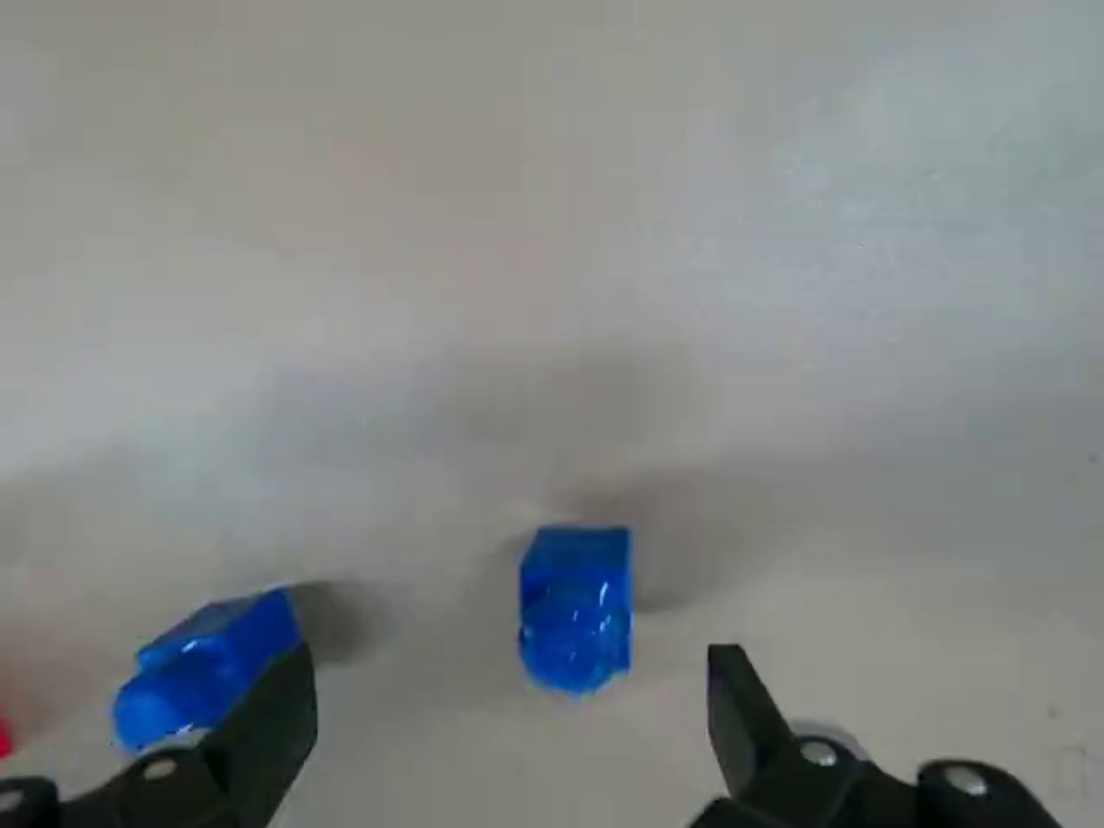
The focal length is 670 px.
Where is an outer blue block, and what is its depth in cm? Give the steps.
Position in the image: (575, 606)
Opposite edges: (520, 609), (634, 612)
Span in pixels = sqrt((634 - 520)^2 + (612 - 609)^2) = 114 px
Physical span: about 3.2 cm
Depth = focal length * physical span / span in pixels = 670 * 3.2 / 114 = 18.8 cm
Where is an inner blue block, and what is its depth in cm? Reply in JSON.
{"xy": [207, 664], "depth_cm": 20.0}
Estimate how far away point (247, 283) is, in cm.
22.9
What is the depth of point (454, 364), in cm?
22.4
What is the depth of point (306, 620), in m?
0.242
